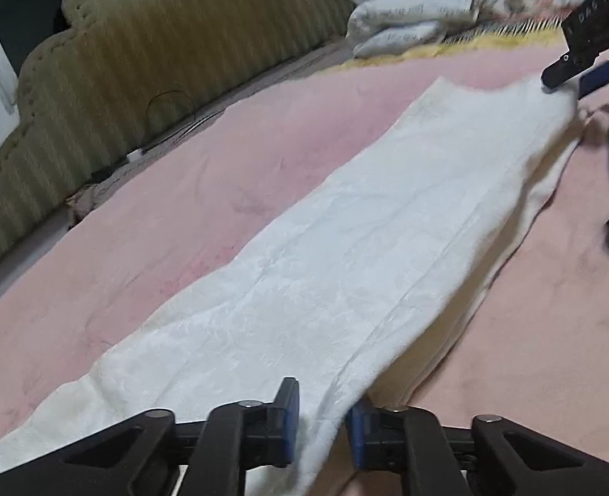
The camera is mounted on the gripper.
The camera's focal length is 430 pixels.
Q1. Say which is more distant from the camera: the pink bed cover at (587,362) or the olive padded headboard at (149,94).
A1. the olive padded headboard

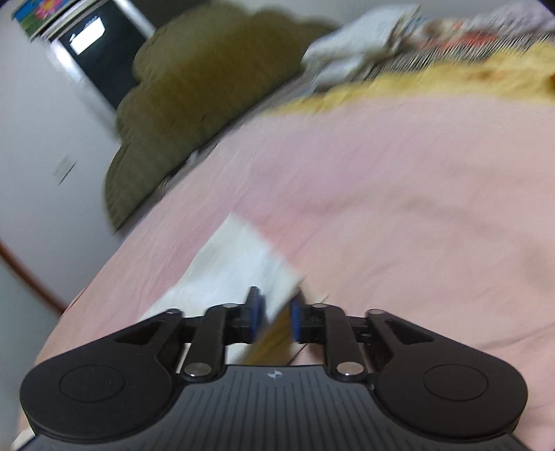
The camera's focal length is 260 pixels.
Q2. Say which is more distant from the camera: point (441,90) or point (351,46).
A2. point (351,46)

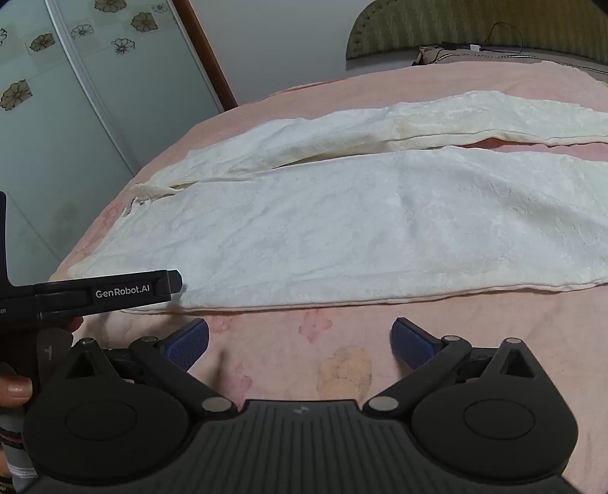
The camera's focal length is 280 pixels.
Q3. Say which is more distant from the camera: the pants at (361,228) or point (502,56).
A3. point (502,56)

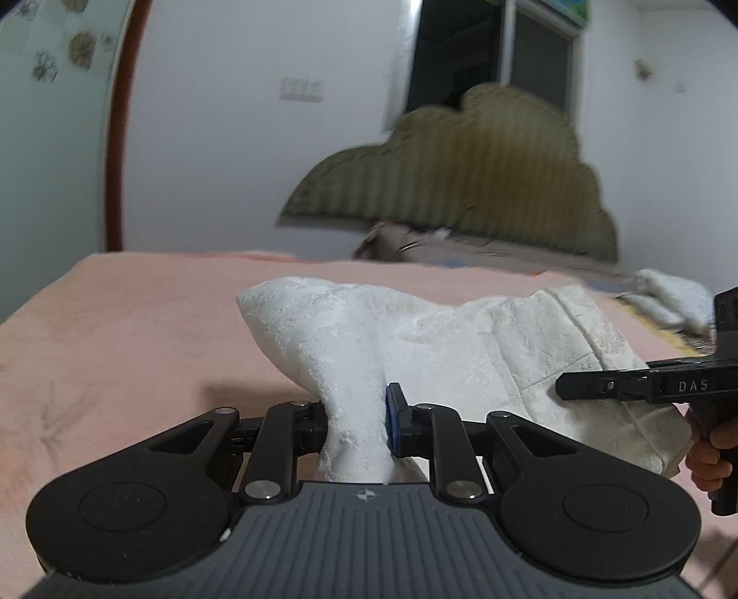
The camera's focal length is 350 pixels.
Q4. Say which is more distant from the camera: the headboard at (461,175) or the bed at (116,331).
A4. the headboard

